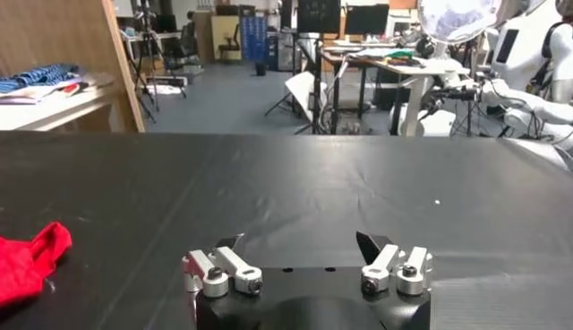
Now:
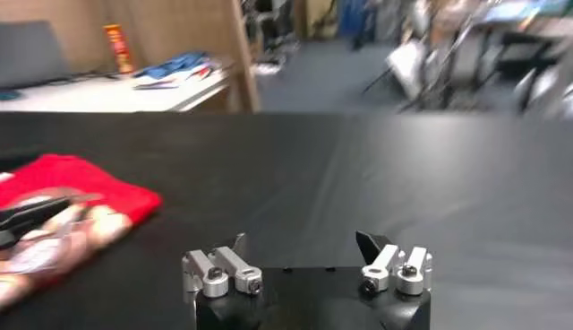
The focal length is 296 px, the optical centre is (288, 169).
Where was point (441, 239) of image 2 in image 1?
[275, 250]
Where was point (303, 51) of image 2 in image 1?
[208, 74]
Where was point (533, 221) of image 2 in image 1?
[352, 226]
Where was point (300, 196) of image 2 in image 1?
[147, 219]
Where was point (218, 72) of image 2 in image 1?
[91, 89]
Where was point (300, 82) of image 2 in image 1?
[202, 103]
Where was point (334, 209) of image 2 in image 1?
[179, 230]
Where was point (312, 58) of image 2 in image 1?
[215, 81]
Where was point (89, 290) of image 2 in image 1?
out of view
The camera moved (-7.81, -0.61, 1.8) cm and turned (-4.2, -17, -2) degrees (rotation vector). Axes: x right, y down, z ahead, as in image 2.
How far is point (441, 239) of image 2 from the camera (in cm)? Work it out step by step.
Same point in image 1: (275, 250)
Lens distortion: small
Corrected for the turn = (275, 250) rotated by (4.2, 17, 2) degrees = (361, 230)
Disparity in x = 361 − 441 = -80 px
Pixels from centre = 361 − 288 = 73 px
Depth = (focal length × move right − pixels from centre × move ahead) / disparity = (296 × (-7.81) − 73 × 1.8) / (-80) = (-2311.76 − 131.4) / (-80) = -2443.16 / (-80) = 30.5 cm
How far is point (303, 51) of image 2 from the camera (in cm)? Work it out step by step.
Same point in image 1: (208, 74)
Lens distortion: small
Corrected for the turn = (208, 74) rotated by (4.2, 17, 2) degrees = (301, 52)
Disparity in x = 301 − 303 = -2 px, too small to triangulate
Estimated depth ≈ 574.7 cm
